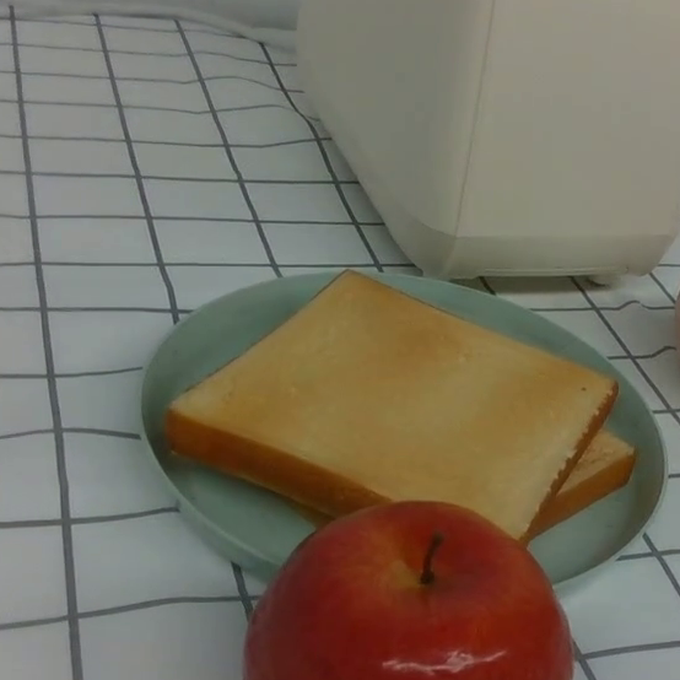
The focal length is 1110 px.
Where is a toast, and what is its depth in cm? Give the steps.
Location: (388, 397)
Endpoints: (236, 358), (596, 500)
Size in the image = √((596 - 236)² + (500 - 358)²) = 387 px
Actual size ≈ 13.4 cm
Depth = focal length × actual size / size in the image = 1110 × 13.4 / 387 = 38.4 cm
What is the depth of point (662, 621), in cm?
36.6
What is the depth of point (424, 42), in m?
0.44
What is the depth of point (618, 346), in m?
0.51
